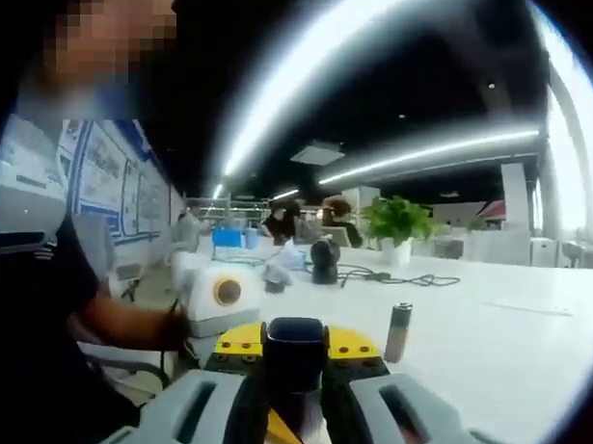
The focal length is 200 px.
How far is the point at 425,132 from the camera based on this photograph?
9.179 feet

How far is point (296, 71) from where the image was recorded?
1.91 metres

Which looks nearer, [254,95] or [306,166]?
[254,95]

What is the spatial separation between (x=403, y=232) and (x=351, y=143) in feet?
10.85

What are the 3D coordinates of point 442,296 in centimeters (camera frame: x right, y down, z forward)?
(37.8, 19.2, 40.6)

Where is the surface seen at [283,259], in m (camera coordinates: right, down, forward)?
(-0.056, 0.155, 0.833)

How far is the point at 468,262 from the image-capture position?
0.76m

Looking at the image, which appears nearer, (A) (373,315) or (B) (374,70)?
(A) (373,315)

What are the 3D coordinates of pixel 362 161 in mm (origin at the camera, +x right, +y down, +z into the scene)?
(1482, -1391, 4332)

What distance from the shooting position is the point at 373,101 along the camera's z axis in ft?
7.70

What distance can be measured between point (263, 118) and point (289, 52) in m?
1.35

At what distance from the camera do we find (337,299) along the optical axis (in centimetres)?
47.6

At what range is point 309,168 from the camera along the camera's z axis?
4.90 meters

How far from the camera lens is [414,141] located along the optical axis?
3.15m

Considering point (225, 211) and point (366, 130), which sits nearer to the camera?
point (366, 130)

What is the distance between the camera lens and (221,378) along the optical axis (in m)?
0.05

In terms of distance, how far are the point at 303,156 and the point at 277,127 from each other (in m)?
1.10

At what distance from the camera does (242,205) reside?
17.059ft

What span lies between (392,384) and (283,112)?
10.588 feet

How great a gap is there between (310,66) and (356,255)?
6.908 ft

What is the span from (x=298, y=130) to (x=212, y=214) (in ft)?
10.43

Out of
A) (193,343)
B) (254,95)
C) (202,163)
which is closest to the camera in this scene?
(193,343)

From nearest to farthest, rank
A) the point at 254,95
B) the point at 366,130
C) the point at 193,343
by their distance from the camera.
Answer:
1. the point at 193,343
2. the point at 254,95
3. the point at 366,130
